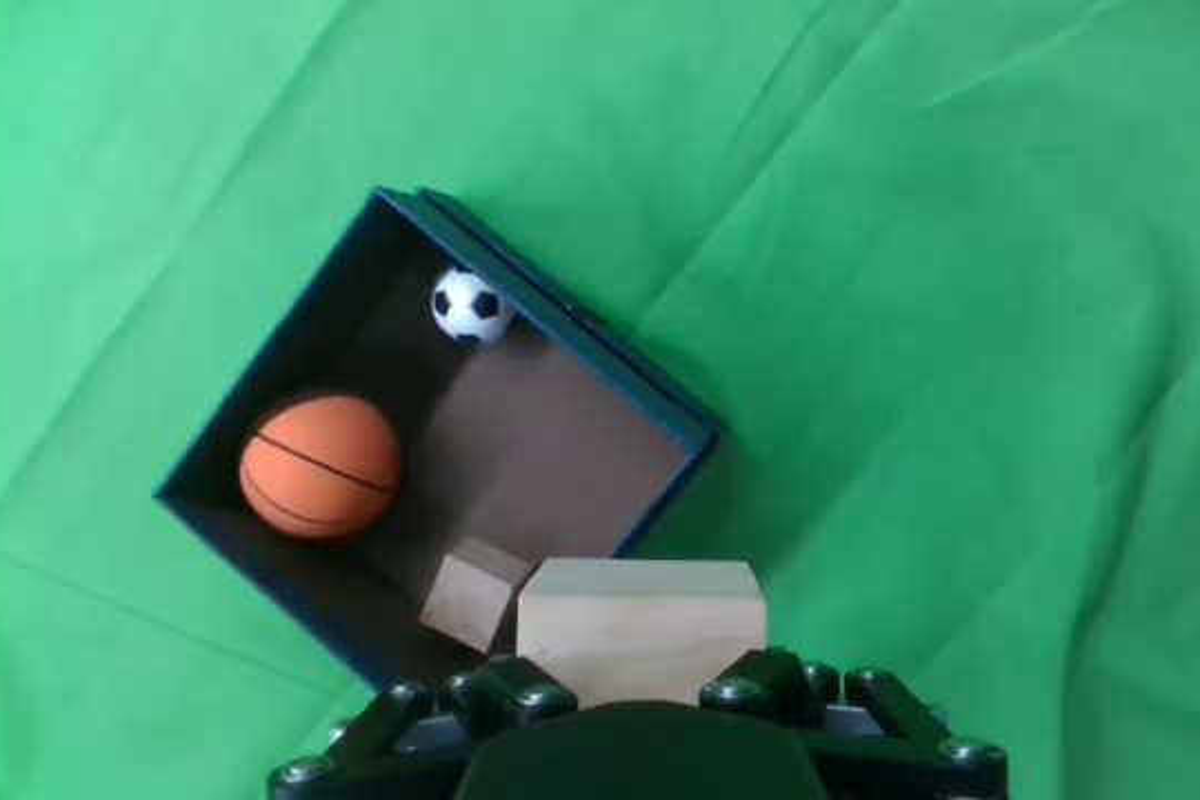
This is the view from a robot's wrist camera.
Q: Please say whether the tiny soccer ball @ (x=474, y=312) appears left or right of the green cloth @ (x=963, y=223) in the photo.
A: left
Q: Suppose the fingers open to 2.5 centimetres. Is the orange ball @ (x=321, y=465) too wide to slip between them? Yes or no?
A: yes
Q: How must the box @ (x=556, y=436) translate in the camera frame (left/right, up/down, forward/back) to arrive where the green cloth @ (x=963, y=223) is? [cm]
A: right by 16.2 centimetres; up by 8.5 centimetres; back by 2.5 centimetres
